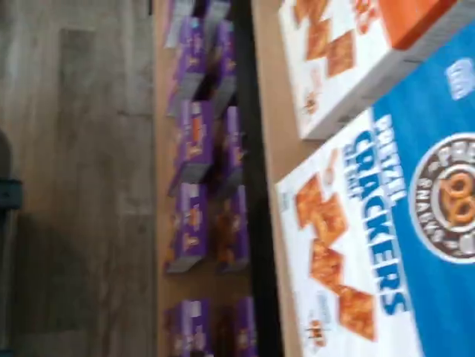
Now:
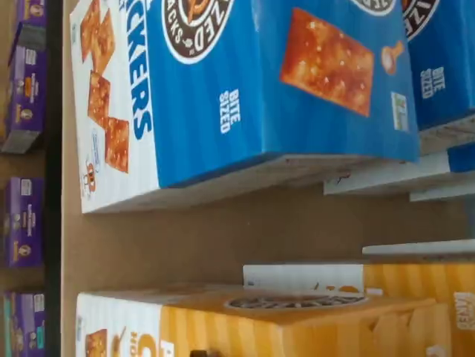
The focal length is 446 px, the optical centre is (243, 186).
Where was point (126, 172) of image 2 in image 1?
[372, 340]
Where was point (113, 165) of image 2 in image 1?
[352, 329]
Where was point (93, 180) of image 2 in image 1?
[321, 336]
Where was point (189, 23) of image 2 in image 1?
[450, 228]
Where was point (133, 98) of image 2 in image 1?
[379, 277]
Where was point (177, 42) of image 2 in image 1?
[436, 240]
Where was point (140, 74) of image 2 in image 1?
[387, 258]
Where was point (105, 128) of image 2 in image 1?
[337, 293]
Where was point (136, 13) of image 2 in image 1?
[377, 206]
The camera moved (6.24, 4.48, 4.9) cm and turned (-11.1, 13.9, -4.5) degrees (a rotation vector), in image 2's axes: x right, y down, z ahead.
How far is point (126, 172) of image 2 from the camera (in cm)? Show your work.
Match in image 1: (372, 340)
Lens distortion: small
Without the rotation = (372, 340) rotated by (11.1, -13.9, 4.5) degrees = (249, 249)
Disparity in x = 249 - 126 = 123 px
Pixels from centre = 249 - 243 = 6 px
Depth = (focal length · move right - pixels from centre · move ahead) / disparity = (446 · 6.24 - 6 · 4.9) / 123 = (2783.04 - 29.4) / 123 = 2753.64 / 123 = 22.4 cm
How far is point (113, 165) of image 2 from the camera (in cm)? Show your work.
Match in image 1: (352, 329)
Lens distortion: small
Without the rotation = (352, 329) rotated by (11.1, -13.9, 4.5) degrees = (232, 239)
Disparity in x = 232 - 113 = 119 px
Pixels from centre = 232 - 243 = -11 px
Depth = (focal length · move right - pixels from centre · move ahead) / disparity = (446 · 6.24 - (-11) · 4.9) / 119 = (2783.04 - (-53.9)) / 119 = 2836.94 / 119 = 23.8 cm
